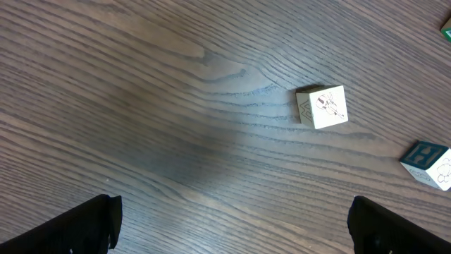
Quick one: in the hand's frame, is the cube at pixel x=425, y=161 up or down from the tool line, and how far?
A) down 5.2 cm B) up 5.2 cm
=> A)
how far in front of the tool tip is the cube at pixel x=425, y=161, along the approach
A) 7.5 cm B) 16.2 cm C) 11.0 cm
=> C)
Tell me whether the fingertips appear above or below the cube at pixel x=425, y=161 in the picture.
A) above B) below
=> B)
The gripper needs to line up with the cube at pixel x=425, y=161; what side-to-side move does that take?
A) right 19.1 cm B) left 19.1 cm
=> A)
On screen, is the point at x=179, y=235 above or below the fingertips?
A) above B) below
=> B)
